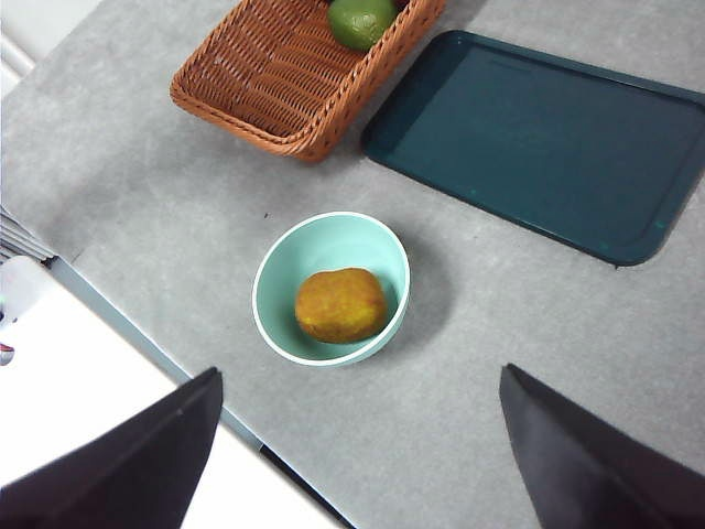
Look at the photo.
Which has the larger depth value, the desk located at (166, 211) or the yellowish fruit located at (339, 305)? The desk
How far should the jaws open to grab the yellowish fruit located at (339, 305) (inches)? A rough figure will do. 3 in
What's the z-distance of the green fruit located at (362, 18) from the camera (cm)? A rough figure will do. 47 cm
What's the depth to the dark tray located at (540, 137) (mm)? 420 mm
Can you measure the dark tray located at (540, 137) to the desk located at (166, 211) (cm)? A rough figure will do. 36 cm
